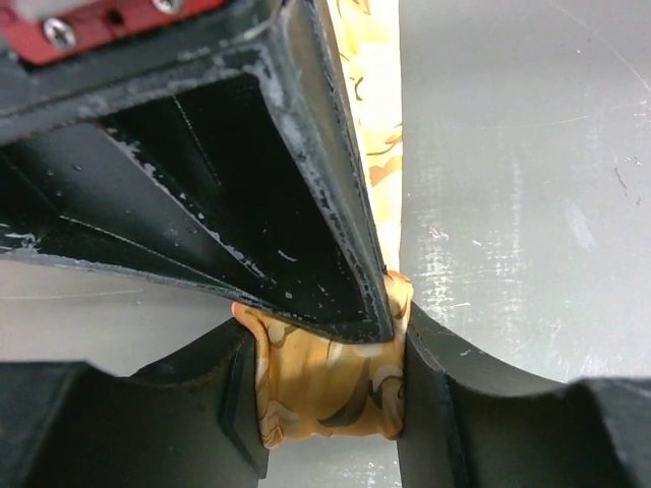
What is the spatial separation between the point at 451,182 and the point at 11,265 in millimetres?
169

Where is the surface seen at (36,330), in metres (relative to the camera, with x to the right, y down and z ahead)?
(-0.114, 0.034, 0.152)

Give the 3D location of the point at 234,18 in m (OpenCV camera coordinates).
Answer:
(-0.009, -0.021, 0.037)

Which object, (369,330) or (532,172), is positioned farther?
(532,172)

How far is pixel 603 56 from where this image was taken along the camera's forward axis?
0.140 m

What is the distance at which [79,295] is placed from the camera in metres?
0.151

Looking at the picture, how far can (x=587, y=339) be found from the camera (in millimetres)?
147

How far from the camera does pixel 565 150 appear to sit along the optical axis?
0.143 m

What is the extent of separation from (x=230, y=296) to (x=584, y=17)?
0.507ft

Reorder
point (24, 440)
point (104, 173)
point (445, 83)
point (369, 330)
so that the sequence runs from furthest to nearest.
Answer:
point (445, 83) → point (369, 330) → point (104, 173) → point (24, 440)

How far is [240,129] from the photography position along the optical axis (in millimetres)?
60

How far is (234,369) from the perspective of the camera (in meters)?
0.075

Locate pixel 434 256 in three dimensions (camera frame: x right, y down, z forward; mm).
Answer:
(38, 4, 147)

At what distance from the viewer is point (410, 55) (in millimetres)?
142

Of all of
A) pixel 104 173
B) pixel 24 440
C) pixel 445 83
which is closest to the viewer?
pixel 24 440

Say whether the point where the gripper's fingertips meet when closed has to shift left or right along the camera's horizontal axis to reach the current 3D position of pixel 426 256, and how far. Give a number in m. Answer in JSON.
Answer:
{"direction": "right", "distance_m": 0.035}

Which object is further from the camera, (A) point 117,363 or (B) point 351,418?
(A) point 117,363

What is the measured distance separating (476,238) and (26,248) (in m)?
0.132

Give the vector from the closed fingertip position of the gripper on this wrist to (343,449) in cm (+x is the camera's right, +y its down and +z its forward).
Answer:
(0.4, 6.0, 0.4)

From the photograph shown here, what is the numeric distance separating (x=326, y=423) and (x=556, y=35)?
151mm

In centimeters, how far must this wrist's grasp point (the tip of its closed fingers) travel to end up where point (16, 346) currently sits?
12.5

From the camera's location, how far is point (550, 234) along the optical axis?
14.5cm

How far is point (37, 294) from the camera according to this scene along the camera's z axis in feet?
0.497

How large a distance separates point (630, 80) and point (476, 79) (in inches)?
2.16

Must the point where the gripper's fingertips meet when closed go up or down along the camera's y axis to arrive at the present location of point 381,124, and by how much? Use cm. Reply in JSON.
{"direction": "up", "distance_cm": 6.1}

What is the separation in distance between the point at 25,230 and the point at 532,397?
0.259 feet
